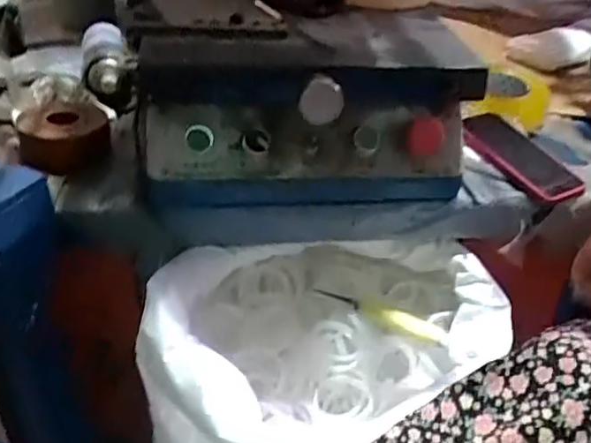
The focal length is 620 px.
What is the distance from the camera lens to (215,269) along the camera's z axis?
67.9 centimetres

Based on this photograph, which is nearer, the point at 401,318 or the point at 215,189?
the point at 215,189

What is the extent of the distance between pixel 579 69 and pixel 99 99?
73.8 cm

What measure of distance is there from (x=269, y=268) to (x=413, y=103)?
0.902 feet

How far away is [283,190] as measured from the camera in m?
0.664

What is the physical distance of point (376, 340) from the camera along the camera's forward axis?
697 millimetres

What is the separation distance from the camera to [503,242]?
726mm

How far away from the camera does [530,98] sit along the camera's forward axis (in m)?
0.836

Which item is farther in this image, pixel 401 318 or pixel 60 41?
pixel 60 41

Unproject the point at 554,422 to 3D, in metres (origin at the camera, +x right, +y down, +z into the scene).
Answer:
(0.200, 0.155, 0.472)

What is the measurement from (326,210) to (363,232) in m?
0.054

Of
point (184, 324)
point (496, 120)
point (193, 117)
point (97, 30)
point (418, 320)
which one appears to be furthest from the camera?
point (97, 30)

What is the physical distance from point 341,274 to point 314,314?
0.332 feet

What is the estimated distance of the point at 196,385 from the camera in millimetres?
523

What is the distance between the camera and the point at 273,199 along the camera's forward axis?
0.663 metres

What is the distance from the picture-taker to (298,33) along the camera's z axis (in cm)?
63.1

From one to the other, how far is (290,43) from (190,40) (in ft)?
0.336

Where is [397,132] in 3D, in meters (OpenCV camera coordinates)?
(0.114, -0.099, 0.686)

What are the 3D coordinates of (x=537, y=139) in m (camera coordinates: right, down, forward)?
(0.331, -0.112, 0.837)

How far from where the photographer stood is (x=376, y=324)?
0.714 metres

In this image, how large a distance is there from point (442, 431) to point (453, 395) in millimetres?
37

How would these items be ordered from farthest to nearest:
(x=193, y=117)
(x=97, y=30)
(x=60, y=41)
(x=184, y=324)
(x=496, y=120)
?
(x=60, y=41), (x=97, y=30), (x=496, y=120), (x=193, y=117), (x=184, y=324)

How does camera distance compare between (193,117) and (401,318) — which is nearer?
(193,117)
